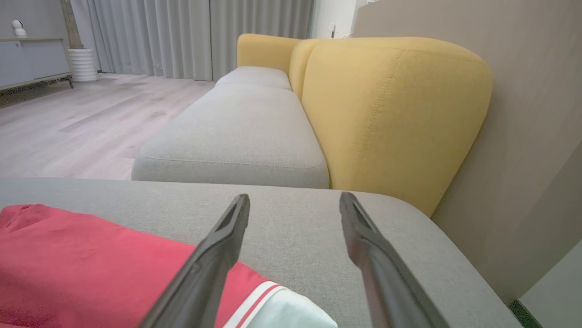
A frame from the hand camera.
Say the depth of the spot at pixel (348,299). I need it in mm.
266 millimetres.
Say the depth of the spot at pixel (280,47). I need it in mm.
2485 millimetres.
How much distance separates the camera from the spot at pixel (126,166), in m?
1.165 metres.
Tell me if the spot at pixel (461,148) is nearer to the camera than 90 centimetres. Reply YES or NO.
YES.
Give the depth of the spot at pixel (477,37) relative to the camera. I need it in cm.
57.7 centimetres.
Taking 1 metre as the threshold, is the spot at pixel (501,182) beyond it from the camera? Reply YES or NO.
NO.
